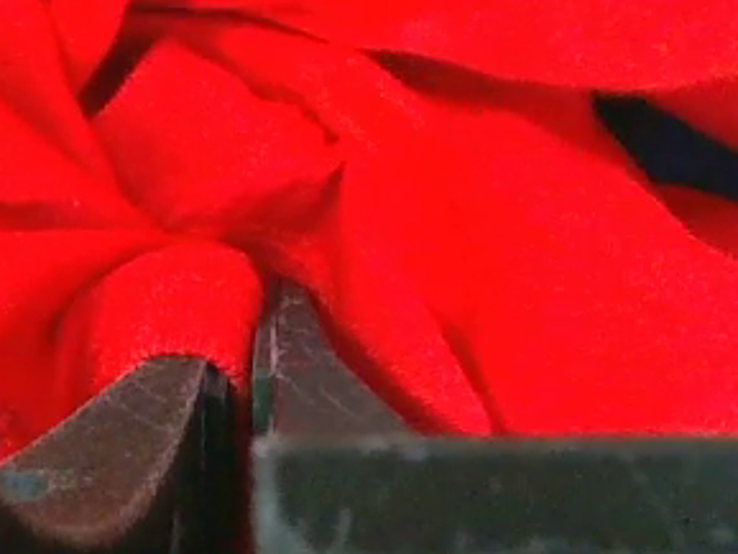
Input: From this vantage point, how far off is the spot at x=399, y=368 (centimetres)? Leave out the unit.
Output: 12.7
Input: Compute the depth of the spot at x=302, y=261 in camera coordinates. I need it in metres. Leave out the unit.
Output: 0.136
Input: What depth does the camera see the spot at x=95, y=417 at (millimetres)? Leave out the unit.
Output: 92
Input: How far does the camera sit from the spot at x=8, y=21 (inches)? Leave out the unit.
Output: 5.0
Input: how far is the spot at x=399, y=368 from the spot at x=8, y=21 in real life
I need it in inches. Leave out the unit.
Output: 2.7
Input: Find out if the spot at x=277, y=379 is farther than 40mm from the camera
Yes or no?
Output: yes
